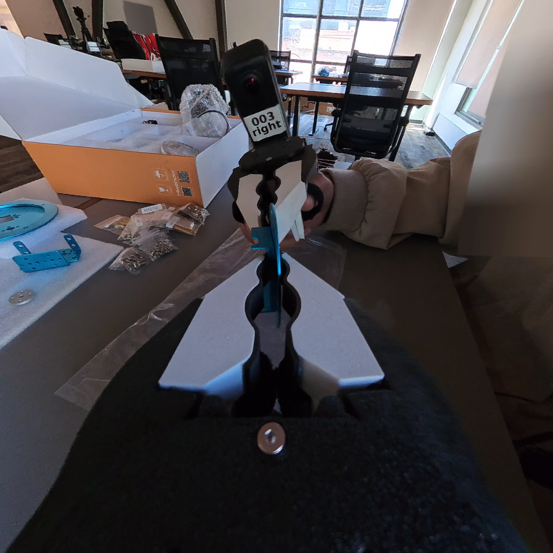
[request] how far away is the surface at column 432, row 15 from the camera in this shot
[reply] Approximately 150.9 inches
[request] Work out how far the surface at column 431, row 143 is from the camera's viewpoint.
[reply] Approximately 148.8 inches
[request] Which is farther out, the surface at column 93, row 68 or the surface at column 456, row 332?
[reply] The surface at column 93, row 68
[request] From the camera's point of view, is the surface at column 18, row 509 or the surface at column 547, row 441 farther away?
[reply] The surface at column 547, row 441
